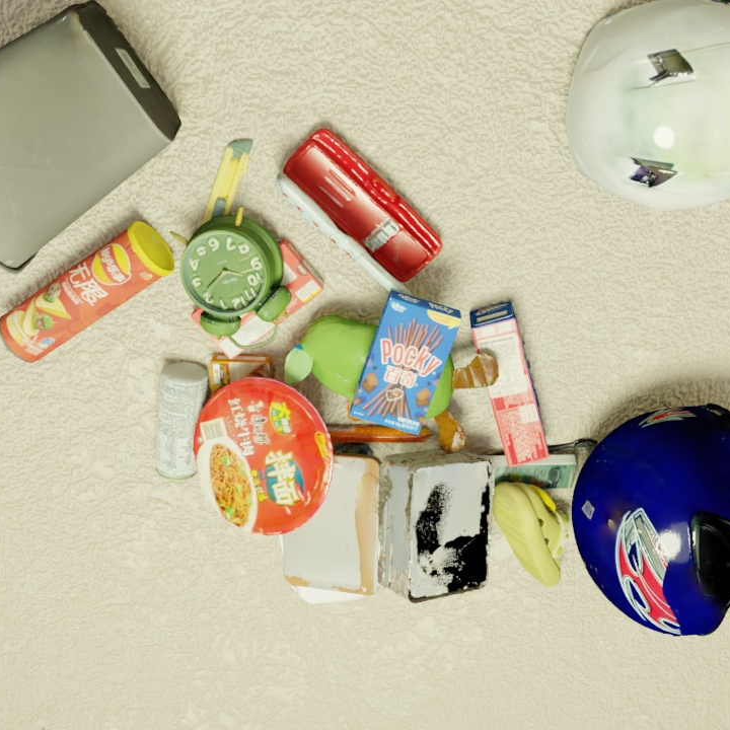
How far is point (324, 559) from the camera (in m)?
1.245
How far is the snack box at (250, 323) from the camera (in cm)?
112.5
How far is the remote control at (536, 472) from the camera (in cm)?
123.1
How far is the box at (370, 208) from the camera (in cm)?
104.2
